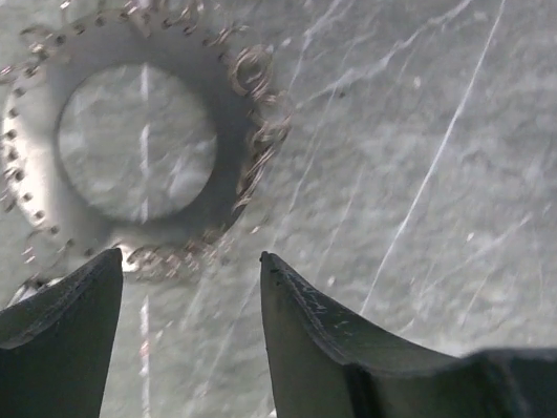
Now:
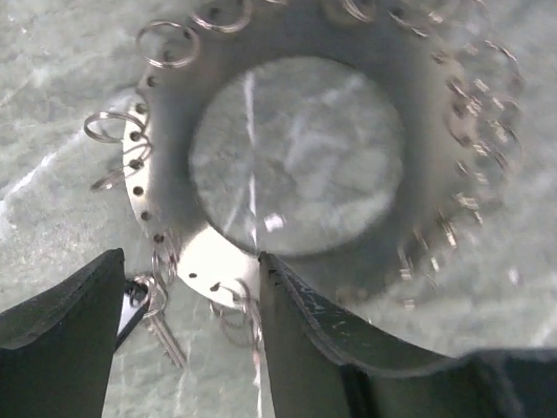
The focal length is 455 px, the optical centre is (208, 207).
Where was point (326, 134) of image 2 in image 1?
[198, 172]
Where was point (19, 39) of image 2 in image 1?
out of view
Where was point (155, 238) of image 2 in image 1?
[67, 245]
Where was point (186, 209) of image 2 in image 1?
[93, 223]
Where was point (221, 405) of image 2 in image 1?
[115, 394]
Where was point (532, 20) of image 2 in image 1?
[327, 107]
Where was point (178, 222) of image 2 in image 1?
[87, 233]
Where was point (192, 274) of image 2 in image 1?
hidden
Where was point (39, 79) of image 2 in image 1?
out of view
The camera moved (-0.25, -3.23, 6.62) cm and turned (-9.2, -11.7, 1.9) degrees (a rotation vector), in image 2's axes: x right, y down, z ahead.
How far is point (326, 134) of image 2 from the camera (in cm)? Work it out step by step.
Same point in image 1: (198, 172)
Lens distortion: small
Corrected for the turn = (198, 172) rotated by (9.2, 11.7, -1.9) degrees = (291, 94)
Parallax in y = 94 - 134 = -40 px
Pixels from centre = 94 - 207 = -113 px
Depth = (focal length * move down - pixels from centre * move ahead) / parallax = (455 * (-3.23) - (-113) * 6.62) / (-40) = (-1469.65 - (-748.06)) / (-40) = -721.59 / (-40) = 18.0 cm
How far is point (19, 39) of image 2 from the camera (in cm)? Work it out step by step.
Same point in image 1: out of view, so can't triangulate
Depth ~ 17.2 cm
